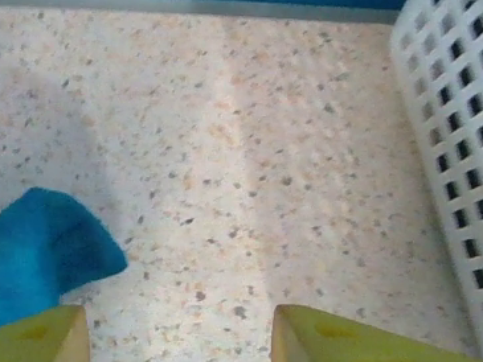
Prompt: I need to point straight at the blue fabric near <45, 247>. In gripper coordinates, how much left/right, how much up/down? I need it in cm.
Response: 3.9 cm left and 2.3 cm down

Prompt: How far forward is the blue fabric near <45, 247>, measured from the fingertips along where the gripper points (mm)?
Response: 54 mm

